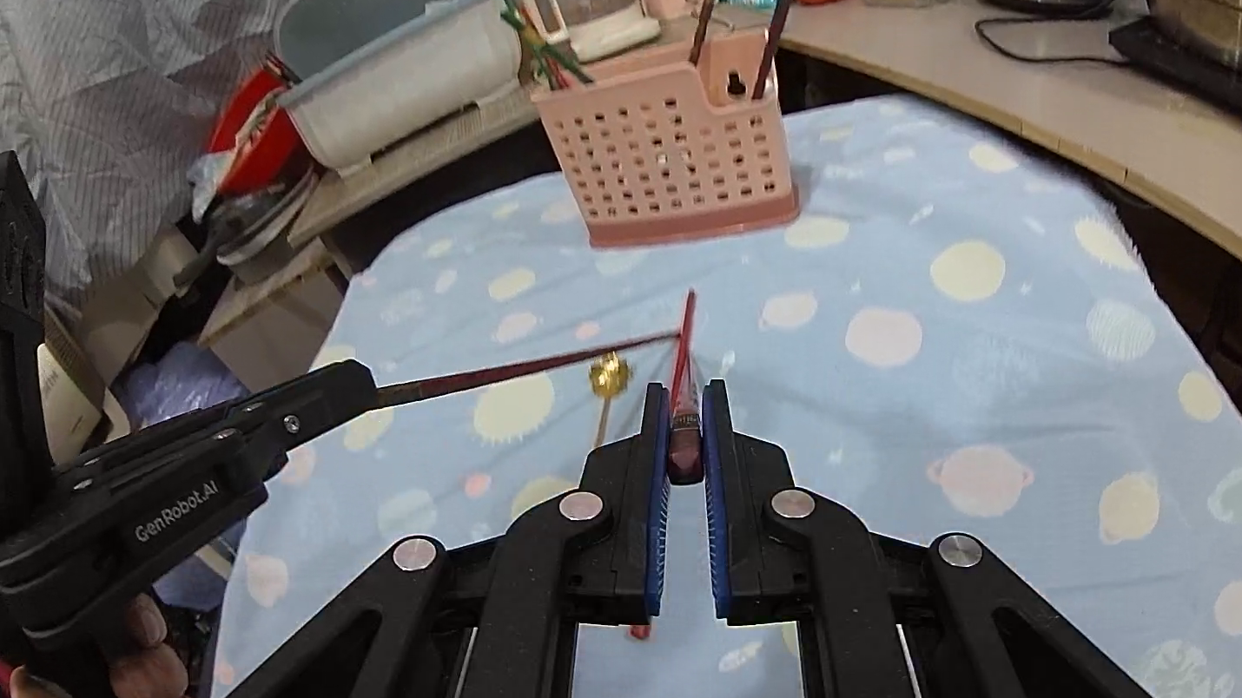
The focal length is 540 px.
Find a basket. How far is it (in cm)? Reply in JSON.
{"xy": [663, 153], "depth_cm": 40.2}
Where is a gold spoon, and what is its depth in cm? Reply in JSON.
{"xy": [609, 372], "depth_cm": 33.0}
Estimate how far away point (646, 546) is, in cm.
6.8
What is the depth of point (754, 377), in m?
0.310
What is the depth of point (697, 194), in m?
0.422
